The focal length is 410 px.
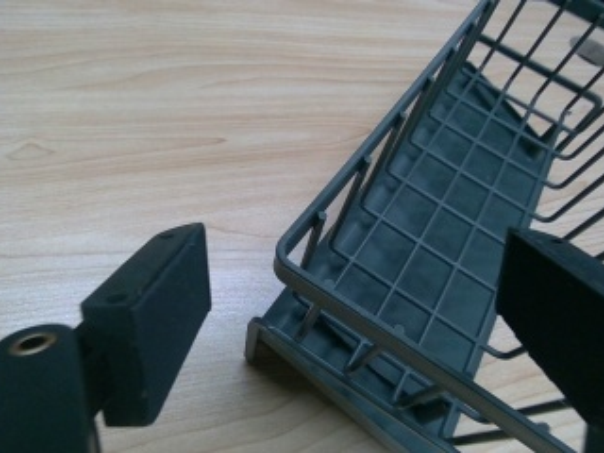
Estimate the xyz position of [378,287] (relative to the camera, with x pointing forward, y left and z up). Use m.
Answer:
(0.214, -0.040, -0.032)

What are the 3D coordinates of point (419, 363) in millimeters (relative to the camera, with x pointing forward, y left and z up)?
(109, -32, -37)

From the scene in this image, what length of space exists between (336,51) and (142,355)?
0.30m

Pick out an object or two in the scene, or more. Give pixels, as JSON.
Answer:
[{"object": "basket", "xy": [472, 255]}]

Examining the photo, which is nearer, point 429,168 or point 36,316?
point 36,316

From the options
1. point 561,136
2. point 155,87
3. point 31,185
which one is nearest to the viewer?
point 31,185

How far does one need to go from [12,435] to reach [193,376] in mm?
139

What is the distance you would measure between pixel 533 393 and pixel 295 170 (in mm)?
175

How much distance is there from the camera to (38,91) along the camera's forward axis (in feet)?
0.80

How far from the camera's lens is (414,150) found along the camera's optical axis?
0.866 feet

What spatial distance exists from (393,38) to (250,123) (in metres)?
0.16

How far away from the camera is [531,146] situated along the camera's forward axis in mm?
284

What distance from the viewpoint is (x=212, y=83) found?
273mm

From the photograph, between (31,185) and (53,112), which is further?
(53,112)

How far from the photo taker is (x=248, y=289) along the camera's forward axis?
204 millimetres

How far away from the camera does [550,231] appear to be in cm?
26.0

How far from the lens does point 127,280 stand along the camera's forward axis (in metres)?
0.07

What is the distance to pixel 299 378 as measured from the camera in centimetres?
18.7
